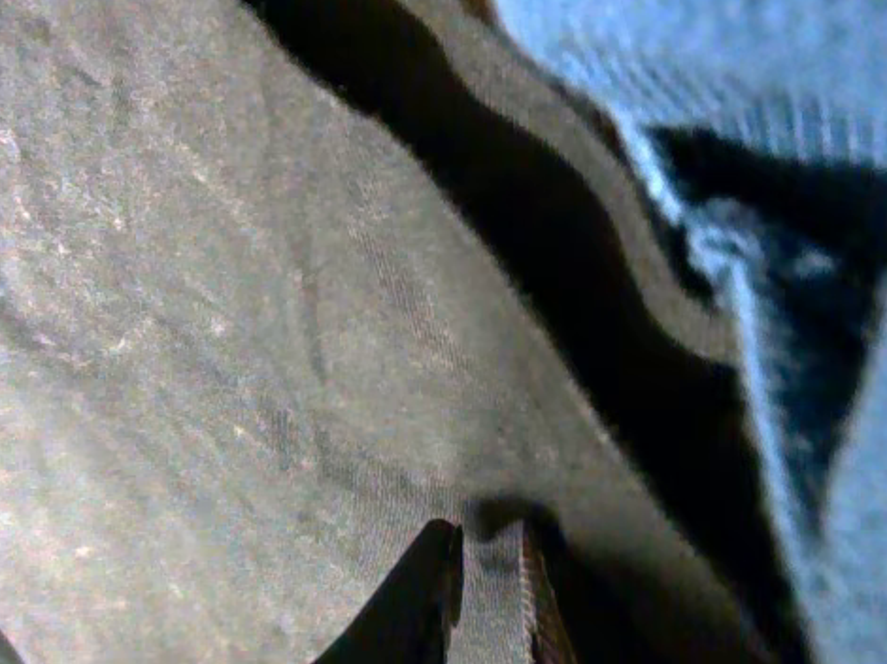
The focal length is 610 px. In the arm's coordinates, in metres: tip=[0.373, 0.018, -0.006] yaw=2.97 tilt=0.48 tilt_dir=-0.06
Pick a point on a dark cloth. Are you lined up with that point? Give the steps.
Dark cloth: pixel (178, 327)
Where the gripper would land: (499, 537)
Gap right in the image ≈ -0.073 m
Gap up in the image ≈ 0.018 m
Image right, in the arm's axes = (cos(yaw), sin(yaw)) = (cos(2.97), sin(2.97)) = (-0.985, 0.171)
Image up, in the arm's axes = (-sin(yaw), cos(yaw)) = (-0.171, -0.985)
Move = gap right · image right + gap up · image up = -0.073 · (-0.985, 0.171) + 0.018 · (-0.171, -0.985) = (0.069, -0.030) m
Goal = tip + move = (0.373, 0.018) + (0.069, -0.030) = (0.442, -0.012) m
Length of the move = √(0.069² + (-0.030)²) = 0.075 m
Lined up (within 0.02 m)? 0.075 ≥ 0.02, so no
